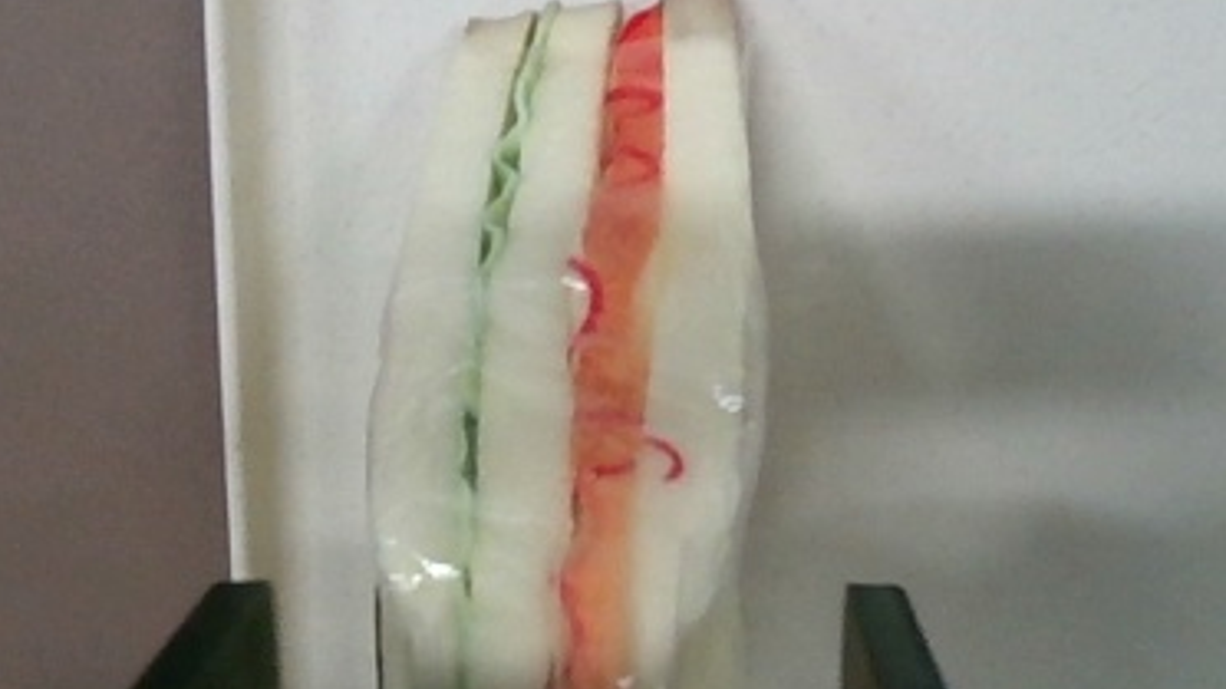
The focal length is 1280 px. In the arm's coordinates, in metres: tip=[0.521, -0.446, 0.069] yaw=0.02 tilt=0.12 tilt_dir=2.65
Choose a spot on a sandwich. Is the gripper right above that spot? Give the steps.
Sandwich: at (591, 502)
Going straight down, the gripper lands at: (566, 627)
Offset right in the image ~ 0.005 m
Offset up in the image ~ 0.021 m
Image right, in the arm's axes = (cos(yaw), sin(yaw)) = (cos(0.02), sin(0.02)) = (1.000, 0.020)
Image up, in the arm's axes = (-sin(yaw), cos(yaw)) = (-0.020, 1.000)
Move = offset right * image right + offset up * image up = 0.005 * (1.000, 0.020) + 0.021 * (-0.020, 1.000) = (0.005, 0.021) m
Goal = tip + move = (0.521, -0.446) + (0.005, 0.021) = (0.526, -0.425) m
Distance to move = sqrt(0.005**2 + 0.021**2) = 0.022 m
Lined up (within 0.02 m)? 0.022 >= 0.02, so no
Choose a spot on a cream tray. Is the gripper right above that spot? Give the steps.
Cream tray: at (1181, 70)
Going straight down, the gripper lands at: (566, 627)
Offset right in the image ~ 0.093 m
Offset up in the image ~ 0.070 m
Image right, in the arm's axes = (cos(yaw), sin(yaw)) = (cos(0.02), sin(0.02)) = (1.000, 0.020)
Image up, in the arm's axes = (-sin(yaw), cos(yaw)) = (-0.020, 1.000)
Move = offset right * image right + offset up * image up = 0.093 * (1.000, 0.020) + 0.070 * (-0.020, 1.000) = (0.092, 0.072) m
Goal = tip + move = (0.521, -0.446) + (0.092, 0.072) = (0.613, -0.374) m
Distance to move = sqrt(0.092**2 + 0.072**2) = 0.117 m
Lined up (within 0.02 m)? 0.117 >= 0.02, so no
